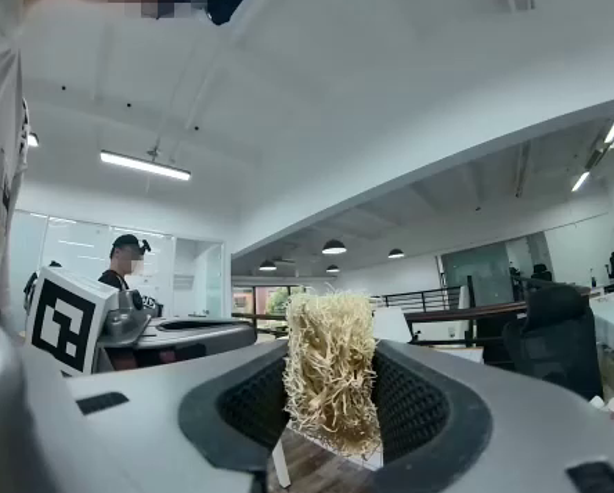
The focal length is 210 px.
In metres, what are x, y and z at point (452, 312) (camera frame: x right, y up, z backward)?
(1.025, -0.482, -1.233)

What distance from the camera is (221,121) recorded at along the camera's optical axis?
9.051 ft

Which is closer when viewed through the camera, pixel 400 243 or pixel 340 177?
pixel 340 177

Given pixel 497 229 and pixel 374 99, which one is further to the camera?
pixel 497 229

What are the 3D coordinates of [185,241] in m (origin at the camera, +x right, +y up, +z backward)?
(-2.281, 0.083, -3.755)

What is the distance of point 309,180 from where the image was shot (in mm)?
2569

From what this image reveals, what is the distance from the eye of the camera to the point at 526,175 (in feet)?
10.82

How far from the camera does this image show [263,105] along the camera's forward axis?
2588 millimetres

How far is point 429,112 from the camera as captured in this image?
1412 mm

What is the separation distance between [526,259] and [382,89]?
677.2 cm

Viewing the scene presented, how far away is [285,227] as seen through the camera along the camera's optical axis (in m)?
2.82

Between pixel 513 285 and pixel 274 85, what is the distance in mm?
7558

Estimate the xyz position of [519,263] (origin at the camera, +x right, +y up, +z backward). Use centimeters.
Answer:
(649.8, -58.5, -450.2)

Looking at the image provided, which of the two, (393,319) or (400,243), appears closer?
(393,319)

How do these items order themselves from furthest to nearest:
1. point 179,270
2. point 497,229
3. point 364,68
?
point 497,229 > point 179,270 > point 364,68

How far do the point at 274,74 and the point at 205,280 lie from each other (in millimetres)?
3719

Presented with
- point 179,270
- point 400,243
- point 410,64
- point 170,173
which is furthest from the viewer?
point 400,243

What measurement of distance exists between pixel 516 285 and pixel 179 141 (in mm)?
8675

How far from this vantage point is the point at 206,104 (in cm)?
244.7

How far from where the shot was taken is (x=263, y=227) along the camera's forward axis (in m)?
3.31

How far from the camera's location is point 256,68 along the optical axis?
205.1 cm

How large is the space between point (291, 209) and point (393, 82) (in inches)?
76.42

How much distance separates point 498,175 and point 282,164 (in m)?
5.04
